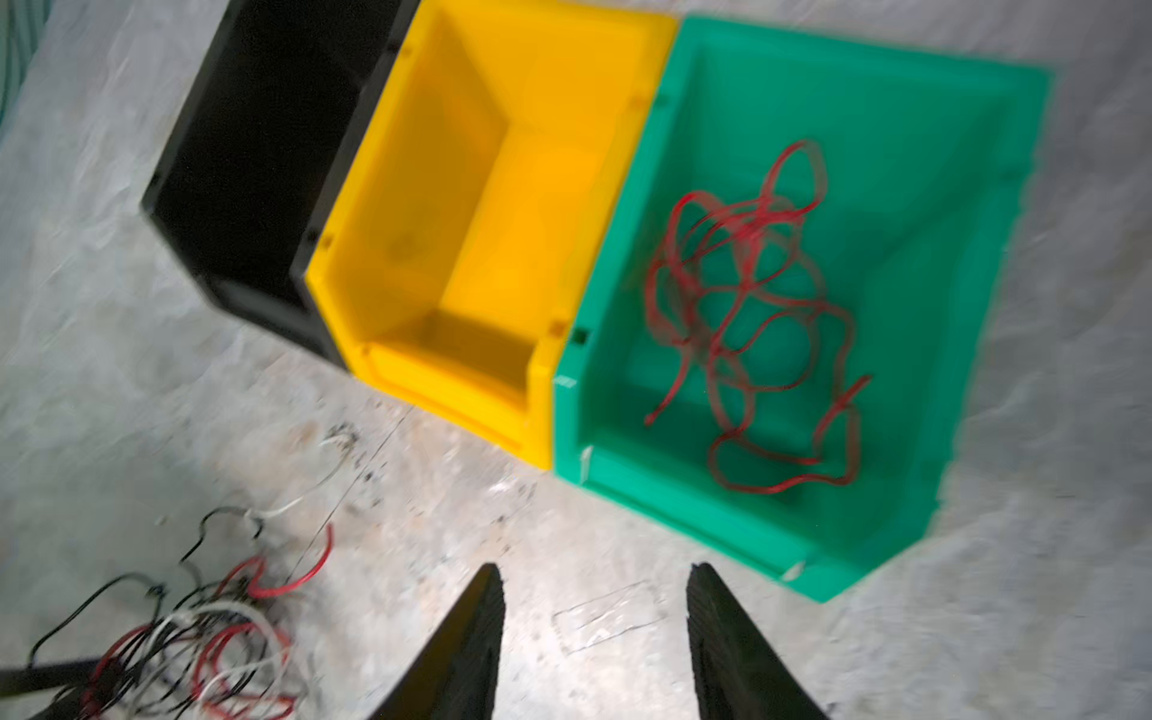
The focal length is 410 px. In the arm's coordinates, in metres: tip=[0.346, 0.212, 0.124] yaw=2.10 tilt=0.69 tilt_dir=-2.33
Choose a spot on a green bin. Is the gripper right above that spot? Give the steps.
Green bin: pixel (966, 249)
Spot straight below the gripper: (631, 517)
Gap right in the image ~ 0.109 m
Gap up in the image ~ 0.083 m
Image right, in the arm's axes = (cos(yaw), sin(yaw)) = (cos(2.10), sin(2.10)) = (-0.505, 0.863)
Image up, in the arm's axes = (-sin(yaw), cos(yaw)) = (-0.863, -0.505)
Move = gap right * image right + gap up * image up = 0.109 * (-0.505, 0.863) + 0.083 * (-0.863, -0.505) = (-0.127, 0.052) m
Goal = tip + move = (0.346, 0.212) + (-0.127, 0.052) = (0.219, 0.264) m
Length of the move = sqrt((-0.127)**2 + 0.052**2) = 0.137 m
Lined up (within 0.02 m)? 0.137 >= 0.02, so no
